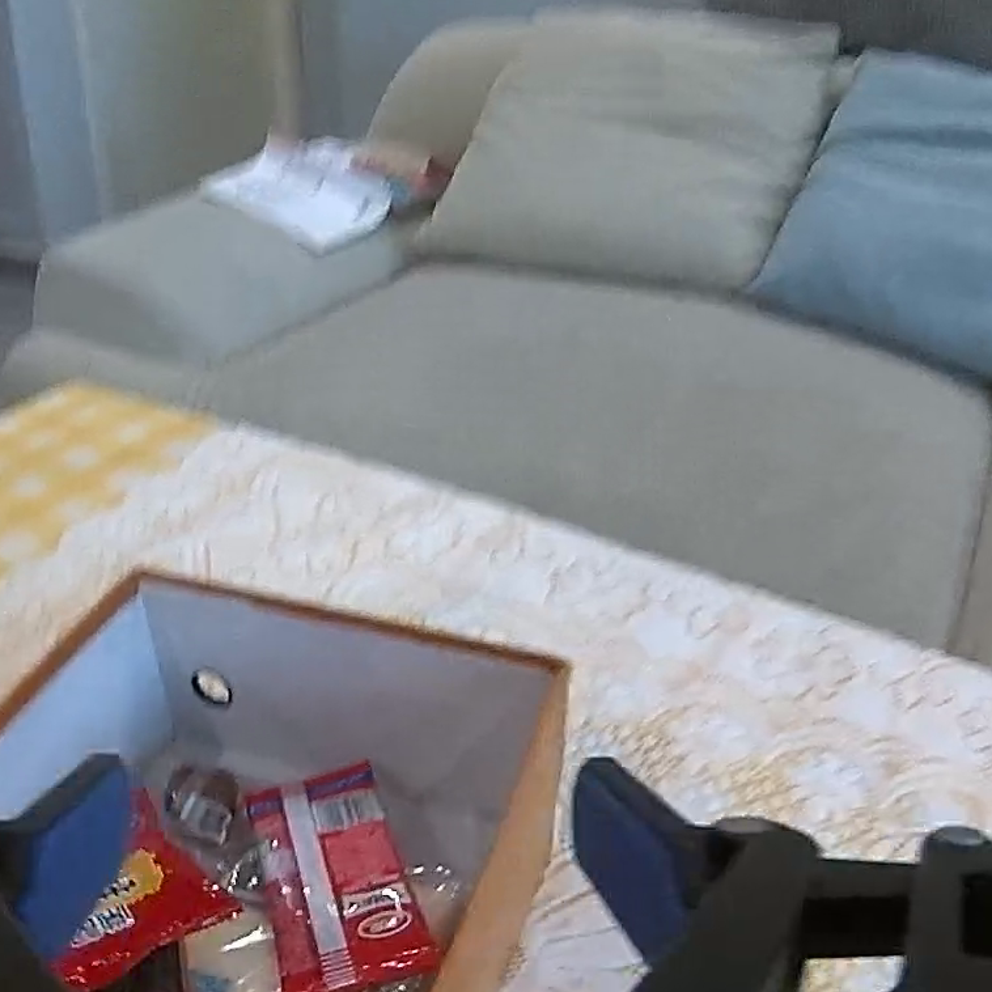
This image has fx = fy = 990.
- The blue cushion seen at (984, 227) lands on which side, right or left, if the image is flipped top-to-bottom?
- right
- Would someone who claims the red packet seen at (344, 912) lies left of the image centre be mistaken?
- no
